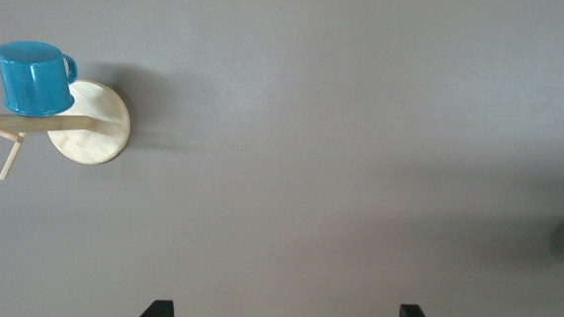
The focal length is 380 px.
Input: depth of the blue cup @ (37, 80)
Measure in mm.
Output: Roughly 441 millimeters.
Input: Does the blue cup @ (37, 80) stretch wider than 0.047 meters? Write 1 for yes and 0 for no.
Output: 1
